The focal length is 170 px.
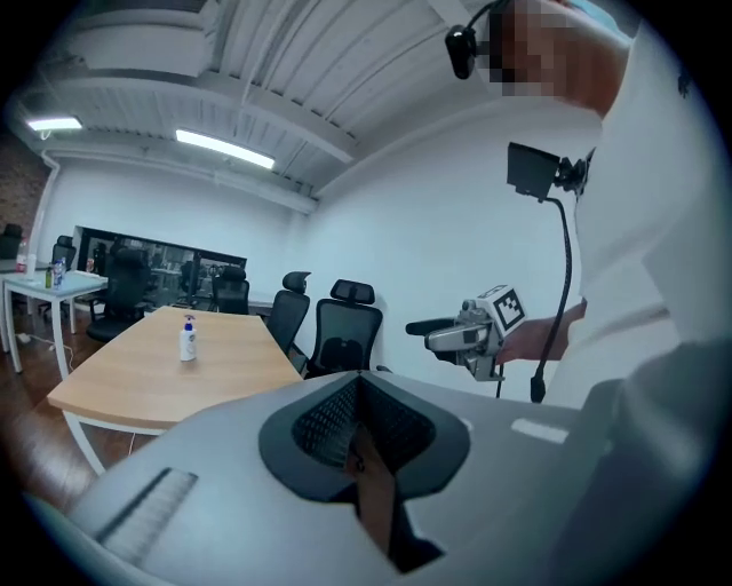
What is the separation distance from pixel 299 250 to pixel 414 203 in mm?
1789

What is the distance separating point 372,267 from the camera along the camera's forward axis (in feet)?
4.470

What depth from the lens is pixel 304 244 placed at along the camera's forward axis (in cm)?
225.3

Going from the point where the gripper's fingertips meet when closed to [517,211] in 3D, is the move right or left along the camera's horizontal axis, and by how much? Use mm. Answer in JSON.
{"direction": "right", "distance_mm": 745}

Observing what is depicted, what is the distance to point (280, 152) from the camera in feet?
5.632

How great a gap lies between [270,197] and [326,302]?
76.46 inches

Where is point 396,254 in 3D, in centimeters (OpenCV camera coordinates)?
(21.7, -26.5, 120.0)

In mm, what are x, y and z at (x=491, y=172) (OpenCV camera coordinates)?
(709, -677, 732)

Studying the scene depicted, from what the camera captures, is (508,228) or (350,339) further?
(350,339)

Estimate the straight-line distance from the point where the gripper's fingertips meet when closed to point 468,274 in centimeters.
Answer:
91.9

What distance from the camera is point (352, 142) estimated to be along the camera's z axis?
1.453 metres

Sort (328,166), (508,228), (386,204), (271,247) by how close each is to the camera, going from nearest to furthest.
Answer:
(508,228), (386,204), (328,166), (271,247)

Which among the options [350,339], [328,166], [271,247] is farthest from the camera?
[271,247]

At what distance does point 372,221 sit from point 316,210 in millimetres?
1175

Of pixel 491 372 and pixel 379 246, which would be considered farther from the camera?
pixel 379 246

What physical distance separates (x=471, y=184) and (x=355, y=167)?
122.8 cm

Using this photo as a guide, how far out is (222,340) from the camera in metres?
0.629

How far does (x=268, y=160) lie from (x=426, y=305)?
1874 millimetres

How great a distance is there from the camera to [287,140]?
1.513 metres

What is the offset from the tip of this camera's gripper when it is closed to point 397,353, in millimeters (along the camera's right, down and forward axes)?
(207, 363, 1013)

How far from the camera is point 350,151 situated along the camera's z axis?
57.30 inches

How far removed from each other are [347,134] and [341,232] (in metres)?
1.051

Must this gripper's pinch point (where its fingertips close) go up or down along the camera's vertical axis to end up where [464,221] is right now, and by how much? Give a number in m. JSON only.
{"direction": "up", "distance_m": 0.451}

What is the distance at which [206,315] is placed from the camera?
87.6cm

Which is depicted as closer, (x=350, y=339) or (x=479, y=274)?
(x=479, y=274)

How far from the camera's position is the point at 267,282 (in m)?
2.453

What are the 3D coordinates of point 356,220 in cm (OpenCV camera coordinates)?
(-8.9, -67.5, 155.5)
